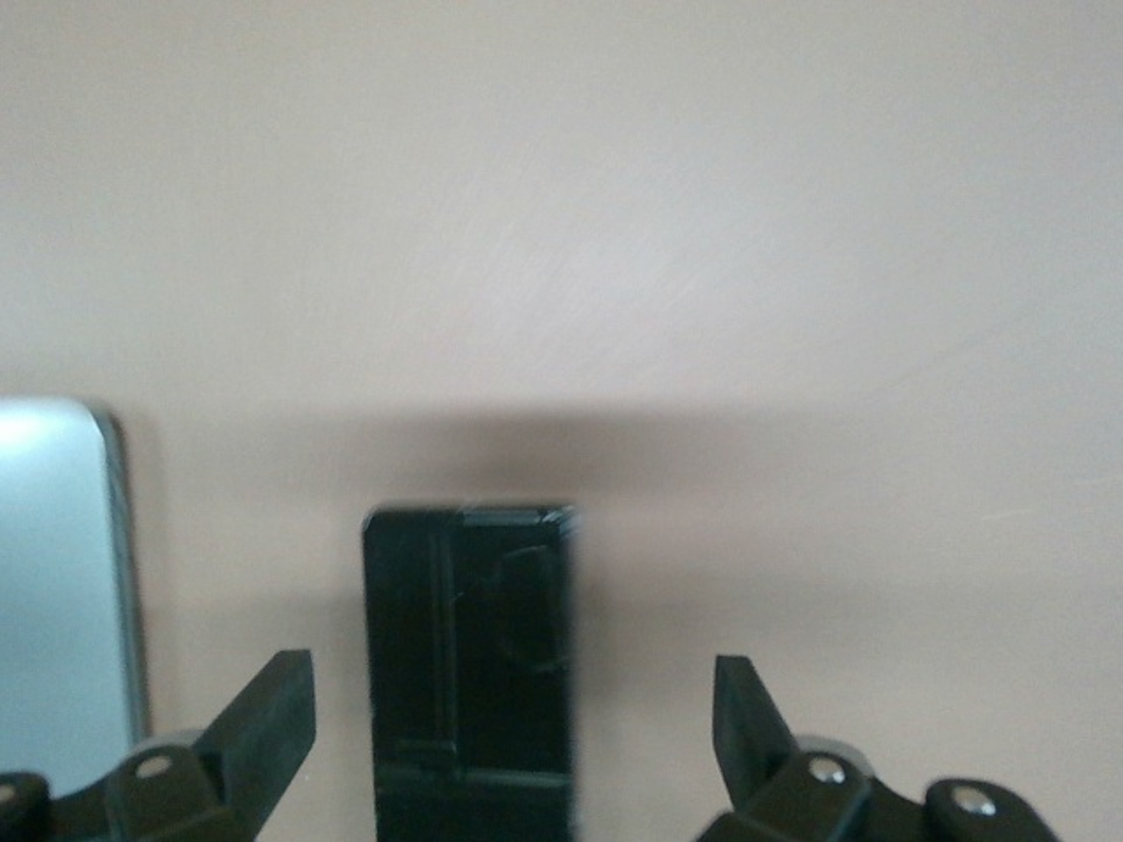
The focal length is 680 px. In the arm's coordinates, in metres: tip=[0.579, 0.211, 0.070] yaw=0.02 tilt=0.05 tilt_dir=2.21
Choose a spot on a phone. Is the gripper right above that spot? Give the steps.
Phone: pixel (469, 618)
Going straight down, the gripper lands at: (538, 587)
Gap right in the image ≈ -0.024 m
Gap up in the image ≈ -0.011 m
Image right, in the arm's axes = (cos(yaw), sin(yaw)) = (cos(0.02), sin(0.02)) = (1.000, 0.020)
Image up, in the arm's axes = (-sin(yaw), cos(yaw)) = (-0.020, 1.000)
Move = gap right × image right + gap up × image up = -0.024 × (1.000, 0.020) + (-0.011) × (-0.020, 1.000) = (-0.024, -0.011) m
Target = tip + move = (0.579, 0.211) + (-0.024, -0.011) = (0.555, 0.200) m
Length of the move = √((-0.024)² + (-0.011)²) = 0.026 m
Lined up (within 0.02 m)? 0.026 ≥ 0.02, so no
